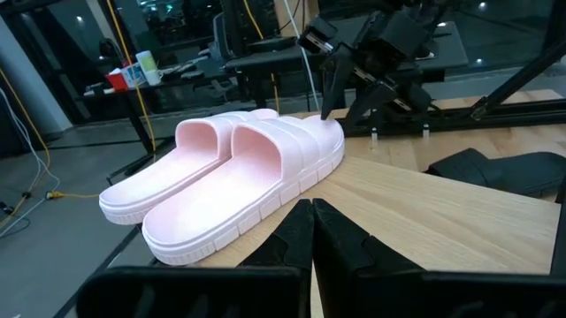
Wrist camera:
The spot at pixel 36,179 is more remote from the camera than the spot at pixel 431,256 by 298.4 cm.
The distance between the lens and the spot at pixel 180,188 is 30.5 cm.
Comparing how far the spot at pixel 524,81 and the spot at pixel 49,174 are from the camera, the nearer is the spot at pixel 524,81.
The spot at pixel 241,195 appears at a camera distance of 26.6 cm.
